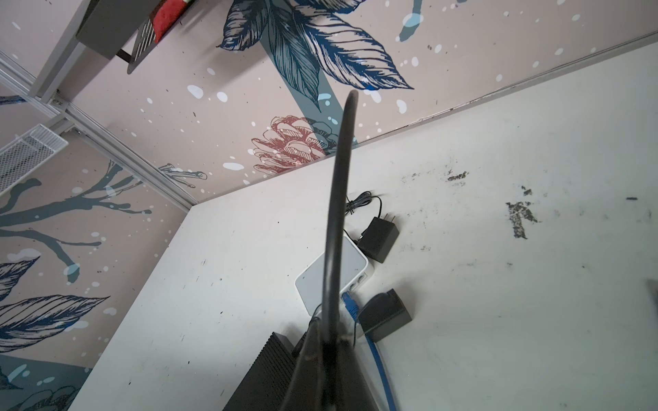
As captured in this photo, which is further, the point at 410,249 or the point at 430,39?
the point at 430,39

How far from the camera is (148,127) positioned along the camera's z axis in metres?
0.62

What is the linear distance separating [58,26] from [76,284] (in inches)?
20.89

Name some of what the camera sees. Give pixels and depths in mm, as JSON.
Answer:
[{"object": "white switch", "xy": [353, 265], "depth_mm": 306}]

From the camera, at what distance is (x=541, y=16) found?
1.108 ft

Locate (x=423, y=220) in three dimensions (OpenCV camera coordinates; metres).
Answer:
(0.132, 0.024, 0.319)

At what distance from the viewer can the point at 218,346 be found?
0.37 meters

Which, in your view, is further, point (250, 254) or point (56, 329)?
point (56, 329)

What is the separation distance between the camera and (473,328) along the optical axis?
0.22 m

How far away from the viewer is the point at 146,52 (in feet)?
1.07

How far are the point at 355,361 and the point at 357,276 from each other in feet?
0.75

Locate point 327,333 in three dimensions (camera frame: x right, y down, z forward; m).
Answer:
(0.000, 0.042, 0.078)

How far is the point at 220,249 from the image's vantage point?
20.97 inches

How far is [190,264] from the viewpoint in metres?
0.56

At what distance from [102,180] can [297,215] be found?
0.60m

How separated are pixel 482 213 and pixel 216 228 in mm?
580

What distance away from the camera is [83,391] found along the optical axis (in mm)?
480

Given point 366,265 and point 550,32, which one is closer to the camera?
point 366,265
